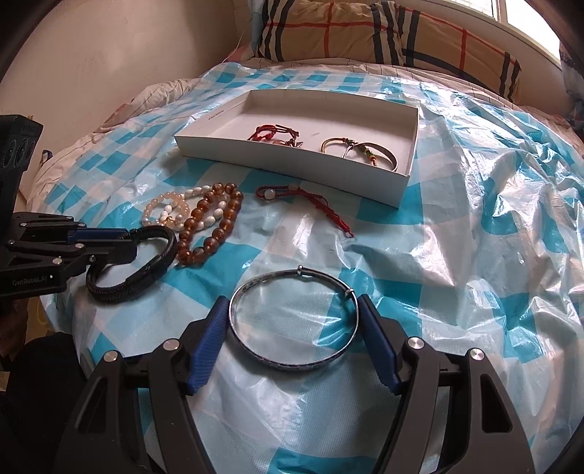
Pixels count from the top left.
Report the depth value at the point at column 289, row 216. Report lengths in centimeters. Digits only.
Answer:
17.6
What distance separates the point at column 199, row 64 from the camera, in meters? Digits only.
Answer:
0.765
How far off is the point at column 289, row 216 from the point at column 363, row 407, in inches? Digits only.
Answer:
5.5
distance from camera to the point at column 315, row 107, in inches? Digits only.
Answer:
12.0
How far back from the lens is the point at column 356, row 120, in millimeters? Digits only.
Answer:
275
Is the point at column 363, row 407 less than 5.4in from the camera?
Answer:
yes
